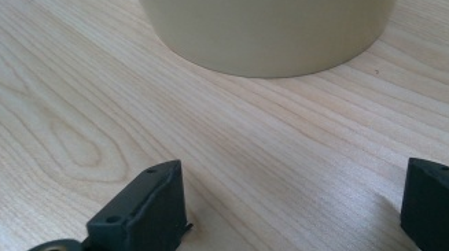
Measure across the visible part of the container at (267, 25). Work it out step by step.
True size ≈ 10.5 cm
Edges: (158, 34), (379, 34)
Apparent size = 379 - 158 = 221 px
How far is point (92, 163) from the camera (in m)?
0.11
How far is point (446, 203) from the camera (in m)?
0.07
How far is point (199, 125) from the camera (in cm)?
12.3
